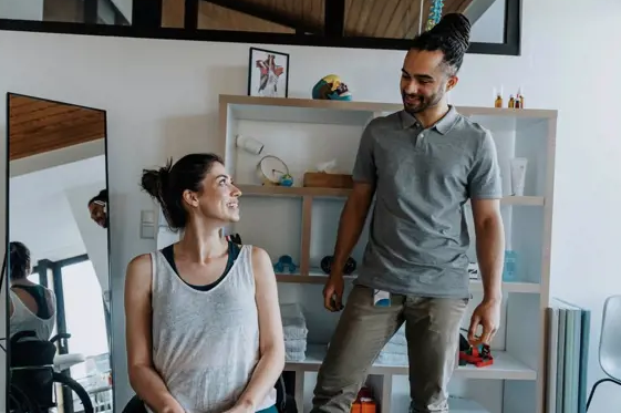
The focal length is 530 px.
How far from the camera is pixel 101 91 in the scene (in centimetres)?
245

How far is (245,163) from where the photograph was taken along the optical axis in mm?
2474

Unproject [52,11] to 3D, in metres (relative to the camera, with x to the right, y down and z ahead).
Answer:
(-1.21, -0.91, 2.49)

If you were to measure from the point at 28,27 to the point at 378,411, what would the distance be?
7.61 feet

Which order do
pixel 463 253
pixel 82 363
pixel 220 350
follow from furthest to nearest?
pixel 82 363
pixel 463 253
pixel 220 350

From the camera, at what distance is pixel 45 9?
2492mm

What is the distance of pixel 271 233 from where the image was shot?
8.13ft

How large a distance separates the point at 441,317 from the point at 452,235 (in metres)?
0.28

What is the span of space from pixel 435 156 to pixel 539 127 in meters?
0.76

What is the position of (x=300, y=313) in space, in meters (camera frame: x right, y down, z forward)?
(-0.04, 0.47, 2.29)

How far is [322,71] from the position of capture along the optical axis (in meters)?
2.47

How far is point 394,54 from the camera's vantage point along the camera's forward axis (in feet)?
8.14

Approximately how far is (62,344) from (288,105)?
4.37 feet

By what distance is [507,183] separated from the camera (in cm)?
244

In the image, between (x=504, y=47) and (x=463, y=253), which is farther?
(x=504, y=47)

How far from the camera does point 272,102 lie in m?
2.17

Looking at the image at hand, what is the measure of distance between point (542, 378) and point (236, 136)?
1.68 m

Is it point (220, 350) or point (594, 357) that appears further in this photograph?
point (594, 357)

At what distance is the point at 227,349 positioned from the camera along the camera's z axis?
4.64 ft

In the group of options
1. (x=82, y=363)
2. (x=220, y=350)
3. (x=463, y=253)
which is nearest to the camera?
(x=220, y=350)

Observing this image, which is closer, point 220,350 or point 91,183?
point 220,350

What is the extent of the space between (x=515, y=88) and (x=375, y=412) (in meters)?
1.60

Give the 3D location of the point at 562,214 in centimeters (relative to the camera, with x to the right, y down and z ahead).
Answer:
(119, 4, 248)
